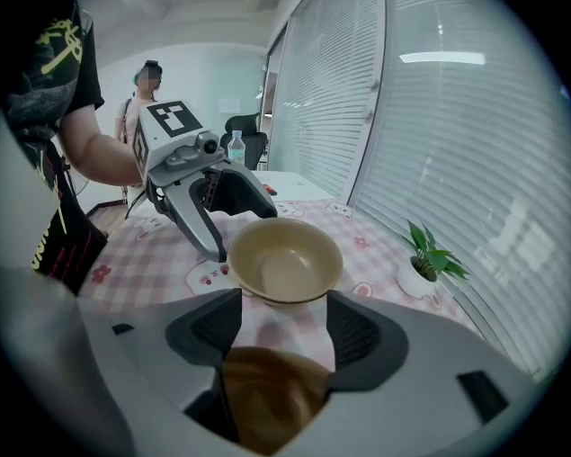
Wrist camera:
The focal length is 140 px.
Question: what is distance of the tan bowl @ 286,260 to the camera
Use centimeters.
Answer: Depth: 17.8 cm.

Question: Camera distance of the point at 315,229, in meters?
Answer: Looks like 0.176 m.

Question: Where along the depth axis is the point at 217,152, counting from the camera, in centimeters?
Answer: Roughly 15.5 cm.

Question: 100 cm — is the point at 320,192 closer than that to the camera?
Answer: Yes.

